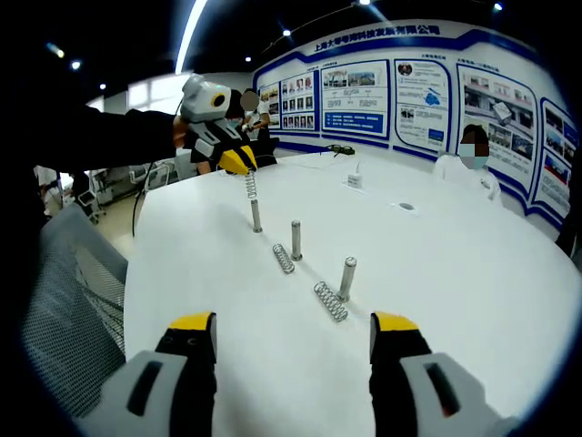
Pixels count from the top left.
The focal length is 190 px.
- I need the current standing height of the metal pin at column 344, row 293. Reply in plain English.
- It's 58mm tall.
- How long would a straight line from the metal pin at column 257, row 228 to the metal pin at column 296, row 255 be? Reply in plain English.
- Approximately 102mm.
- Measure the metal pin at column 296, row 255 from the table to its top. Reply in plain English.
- It's 56mm tall.
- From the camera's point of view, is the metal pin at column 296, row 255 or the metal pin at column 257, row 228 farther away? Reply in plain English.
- The metal pin at column 257, row 228 sits farther back.
